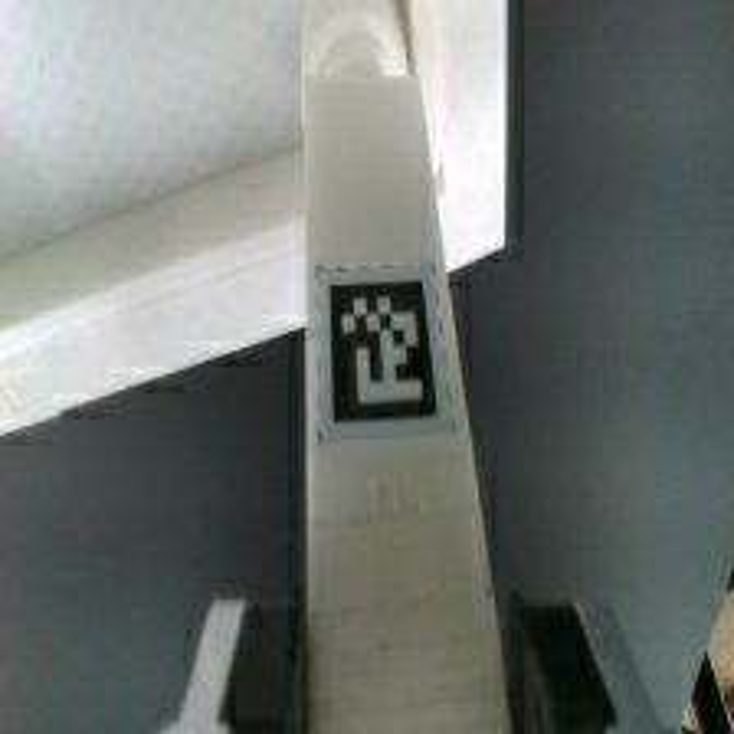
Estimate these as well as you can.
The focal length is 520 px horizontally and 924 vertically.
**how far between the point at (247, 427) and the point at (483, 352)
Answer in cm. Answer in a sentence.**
In the real scene, the point at (247, 427) and the point at (483, 352) are separated by 11.9 centimetres, point to point.

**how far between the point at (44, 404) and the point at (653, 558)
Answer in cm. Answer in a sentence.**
In the real scene, the point at (44, 404) and the point at (653, 558) are separated by 35.6 centimetres, point to point.

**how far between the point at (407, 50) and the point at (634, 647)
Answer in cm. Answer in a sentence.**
In the real scene, the point at (407, 50) and the point at (634, 647) are separated by 35.6 centimetres, point to point.

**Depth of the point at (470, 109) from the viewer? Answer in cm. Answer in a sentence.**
The point at (470, 109) sits 16.6 centimetres from the camera.

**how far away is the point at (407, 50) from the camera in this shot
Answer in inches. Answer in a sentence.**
From where the picture was taken, the point at (407, 50) is about 6.4 inches away.

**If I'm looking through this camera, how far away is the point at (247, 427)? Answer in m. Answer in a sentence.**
From where the picture was taken, the point at (247, 427) is about 0.260 metres away.

